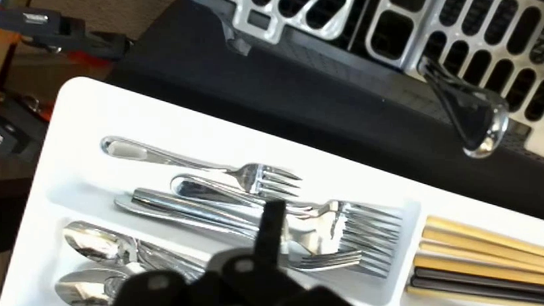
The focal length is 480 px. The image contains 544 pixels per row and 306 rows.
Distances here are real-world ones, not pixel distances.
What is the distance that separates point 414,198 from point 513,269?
0.102m

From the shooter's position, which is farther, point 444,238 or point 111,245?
point 111,245

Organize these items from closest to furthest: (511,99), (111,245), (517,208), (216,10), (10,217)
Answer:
(511,99)
(216,10)
(517,208)
(111,245)
(10,217)

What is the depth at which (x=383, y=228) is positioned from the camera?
0.365 meters

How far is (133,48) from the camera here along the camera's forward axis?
1.351 ft

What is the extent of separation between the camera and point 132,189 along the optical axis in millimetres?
409

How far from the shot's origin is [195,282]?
12.0 cm

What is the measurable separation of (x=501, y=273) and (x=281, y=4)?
26.1cm

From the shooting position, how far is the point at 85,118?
1.281 feet

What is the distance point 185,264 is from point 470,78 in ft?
0.851

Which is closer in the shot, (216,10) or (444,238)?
(216,10)

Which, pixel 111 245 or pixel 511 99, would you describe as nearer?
pixel 511 99

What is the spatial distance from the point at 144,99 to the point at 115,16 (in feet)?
3.039

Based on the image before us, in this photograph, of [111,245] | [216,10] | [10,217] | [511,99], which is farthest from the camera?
[10,217]

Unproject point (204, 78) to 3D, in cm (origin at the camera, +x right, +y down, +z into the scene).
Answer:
(-5.3, -6.0, 40.2)

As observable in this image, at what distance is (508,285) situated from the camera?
353 mm

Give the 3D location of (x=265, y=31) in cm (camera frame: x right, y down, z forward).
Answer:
(-0.3, -6.5, 26.4)

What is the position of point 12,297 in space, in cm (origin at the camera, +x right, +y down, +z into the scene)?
(-19.1, 10.8, 38.2)

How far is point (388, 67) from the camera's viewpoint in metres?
0.255

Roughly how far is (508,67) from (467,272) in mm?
185

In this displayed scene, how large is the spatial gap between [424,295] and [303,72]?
0.659 ft

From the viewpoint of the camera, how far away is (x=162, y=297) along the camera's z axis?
0.105 metres

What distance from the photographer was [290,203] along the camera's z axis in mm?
384
